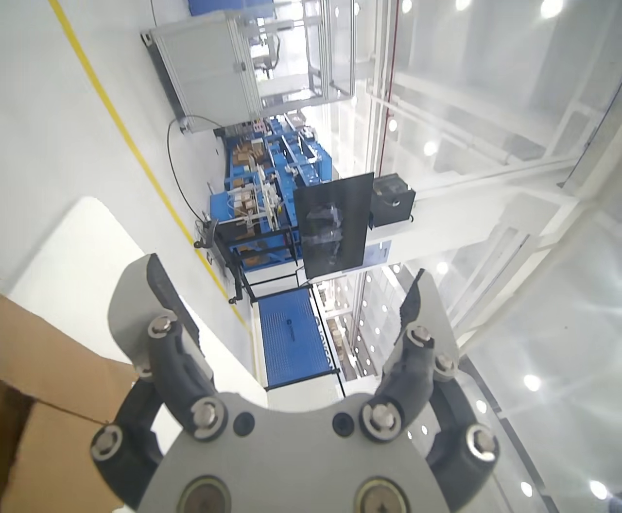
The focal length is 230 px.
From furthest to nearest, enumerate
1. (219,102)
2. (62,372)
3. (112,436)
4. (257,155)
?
(257,155)
(219,102)
(62,372)
(112,436)

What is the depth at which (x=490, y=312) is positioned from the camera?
4220 mm

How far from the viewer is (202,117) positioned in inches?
102.09

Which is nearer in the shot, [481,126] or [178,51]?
[178,51]

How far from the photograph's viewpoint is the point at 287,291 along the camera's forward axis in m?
4.200

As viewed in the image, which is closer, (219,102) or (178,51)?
(178,51)

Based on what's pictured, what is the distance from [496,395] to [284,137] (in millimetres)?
6818

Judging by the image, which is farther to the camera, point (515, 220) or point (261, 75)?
point (515, 220)

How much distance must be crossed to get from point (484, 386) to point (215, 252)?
5.334 m

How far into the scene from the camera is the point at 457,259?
454.8cm

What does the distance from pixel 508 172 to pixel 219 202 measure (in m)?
4.257

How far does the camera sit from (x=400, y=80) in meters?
4.679

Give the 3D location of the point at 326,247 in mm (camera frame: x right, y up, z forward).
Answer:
(349, 163, 2770)

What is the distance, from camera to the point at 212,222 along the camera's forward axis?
2403mm

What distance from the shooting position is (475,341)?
176.56 inches

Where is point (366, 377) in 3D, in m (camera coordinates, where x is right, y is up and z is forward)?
(1.770, -2.985, 5.866)

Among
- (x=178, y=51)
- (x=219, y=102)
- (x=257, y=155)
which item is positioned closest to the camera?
(x=178, y=51)

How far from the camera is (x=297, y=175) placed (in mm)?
4137

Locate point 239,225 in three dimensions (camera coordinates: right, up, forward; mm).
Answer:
(-666, 406, 2693)

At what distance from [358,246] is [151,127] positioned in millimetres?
2378

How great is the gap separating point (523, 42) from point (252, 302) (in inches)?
216.52

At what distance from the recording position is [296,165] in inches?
172.32

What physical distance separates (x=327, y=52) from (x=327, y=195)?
1.795 meters
